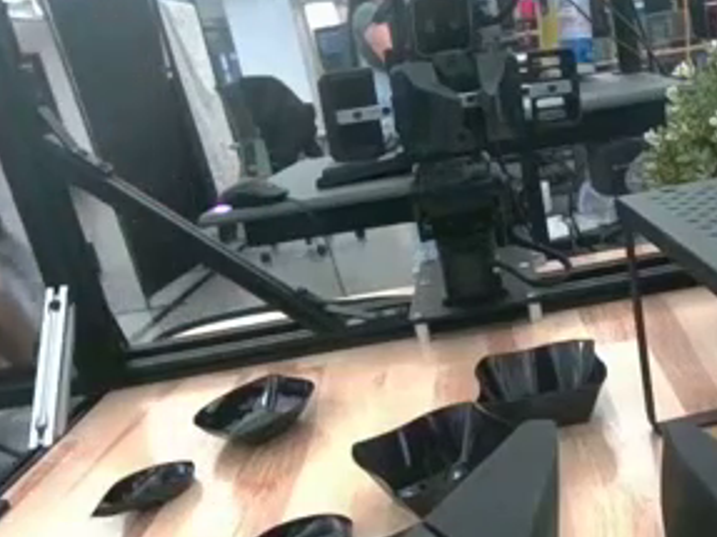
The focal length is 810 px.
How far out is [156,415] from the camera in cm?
73.8

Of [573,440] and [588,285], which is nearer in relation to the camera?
[573,440]

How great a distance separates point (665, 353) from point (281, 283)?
0.385 m

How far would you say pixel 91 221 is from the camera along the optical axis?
2.844 feet

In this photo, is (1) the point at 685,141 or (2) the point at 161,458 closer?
(1) the point at 685,141

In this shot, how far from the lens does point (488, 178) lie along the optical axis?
2.367 feet

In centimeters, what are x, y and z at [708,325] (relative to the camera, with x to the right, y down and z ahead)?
(28.3, 4.6, 62.0)

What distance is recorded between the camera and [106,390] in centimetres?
84.2

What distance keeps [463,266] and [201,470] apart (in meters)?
0.299

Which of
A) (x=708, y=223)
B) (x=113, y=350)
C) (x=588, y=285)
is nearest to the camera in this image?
(x=708, y=223)

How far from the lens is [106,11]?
3.671 m

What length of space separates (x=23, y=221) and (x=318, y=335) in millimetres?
271

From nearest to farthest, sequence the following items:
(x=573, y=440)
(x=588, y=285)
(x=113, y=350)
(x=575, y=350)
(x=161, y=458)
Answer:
(x=573, y=440), (x=575, y=350), (x=161, y=458), (x=588, y=285), (x=113, y=350)

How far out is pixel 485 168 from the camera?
72.6 centimetres

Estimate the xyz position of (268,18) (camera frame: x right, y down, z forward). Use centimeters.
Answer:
(-42.7, -126.6, 440.3)

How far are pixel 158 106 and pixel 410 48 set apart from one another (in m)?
3.396

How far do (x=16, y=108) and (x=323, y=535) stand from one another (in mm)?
487

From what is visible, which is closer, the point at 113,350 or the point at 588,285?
the point at 588,285

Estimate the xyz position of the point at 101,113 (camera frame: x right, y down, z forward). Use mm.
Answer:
(-991, -610, 3564)

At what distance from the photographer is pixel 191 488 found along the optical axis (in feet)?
1.911

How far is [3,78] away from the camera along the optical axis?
0.754 metres

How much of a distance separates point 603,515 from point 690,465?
14.30 inches

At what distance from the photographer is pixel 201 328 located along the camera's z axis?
91.8 cm
